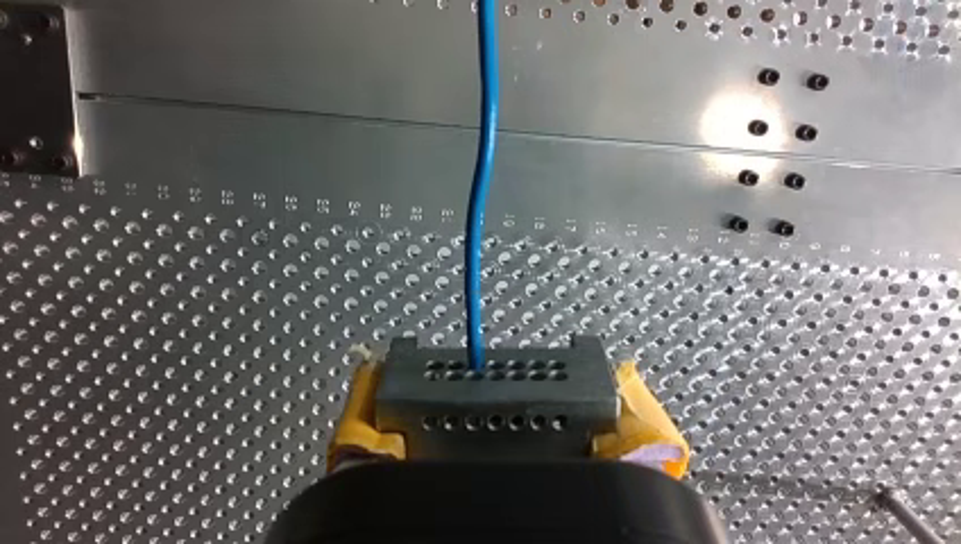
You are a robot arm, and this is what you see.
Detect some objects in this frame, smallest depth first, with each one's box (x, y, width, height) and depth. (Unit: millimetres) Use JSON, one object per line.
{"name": "black screw", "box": [807, 73, 23, 18], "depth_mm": 408}
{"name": "black metal plate", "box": [0, 5, 79, 172], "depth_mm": 414}
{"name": "black screw", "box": [0, 150, 25, 18], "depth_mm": 419}

